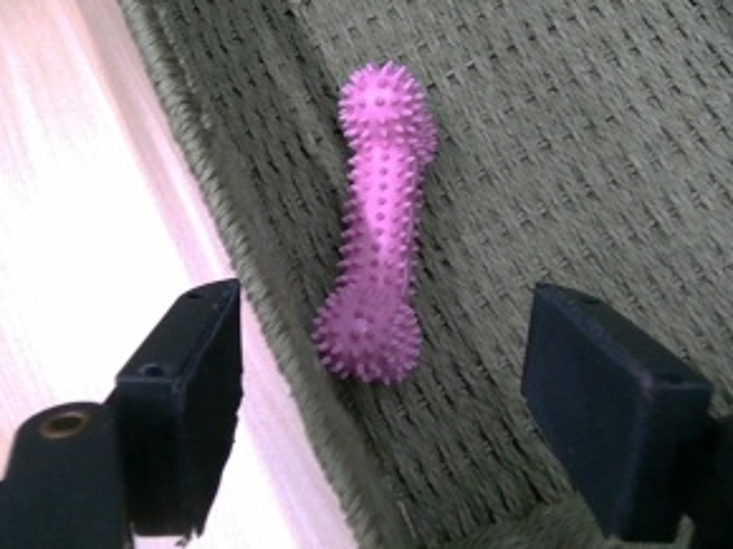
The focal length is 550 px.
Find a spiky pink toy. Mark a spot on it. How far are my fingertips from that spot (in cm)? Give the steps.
Where the fingertips would meet: pixel (373, 310), depth: about 11.2 cm
Spiky pink toy: pixel (375, 223), depth: about 20.4 cm
Forward = object depth - fingertip depth = 20.4 - 11.2 = 9.2 cm
Right of the fingertips: about 0.8 cm
Down from the fingertips: about -2.6 cm
Distance = sqrt(forward^2 + right^2 + down^2) = sqrt(9.2^2 + 0.8^2 + (-2.6)^2) = 9.6 cm
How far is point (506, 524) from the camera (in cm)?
21.3
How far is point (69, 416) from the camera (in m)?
0.067
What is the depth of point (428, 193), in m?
0.248
